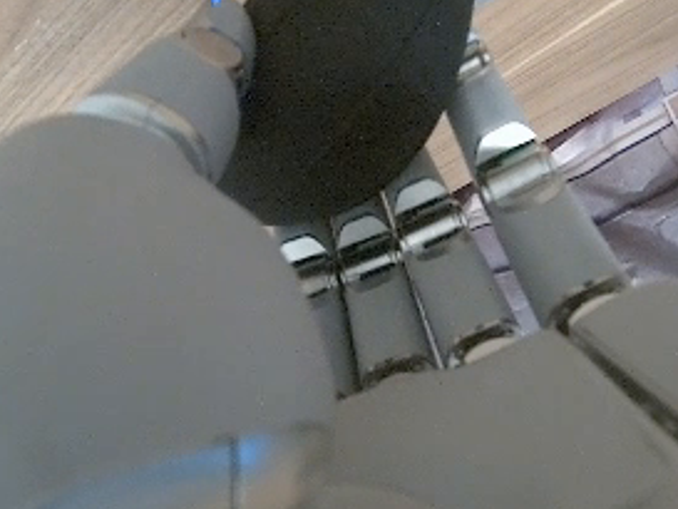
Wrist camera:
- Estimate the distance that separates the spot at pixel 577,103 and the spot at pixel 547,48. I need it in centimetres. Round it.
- Close to 12 cm.
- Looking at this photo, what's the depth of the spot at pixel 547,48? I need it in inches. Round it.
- 14 in, roughly.
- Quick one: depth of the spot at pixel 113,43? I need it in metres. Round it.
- 0.24 m or so.
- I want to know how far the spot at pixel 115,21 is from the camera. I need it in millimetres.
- It's roughly 230 mm from the lens.
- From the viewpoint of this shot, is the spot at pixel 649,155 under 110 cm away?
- yes
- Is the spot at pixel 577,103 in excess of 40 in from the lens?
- no
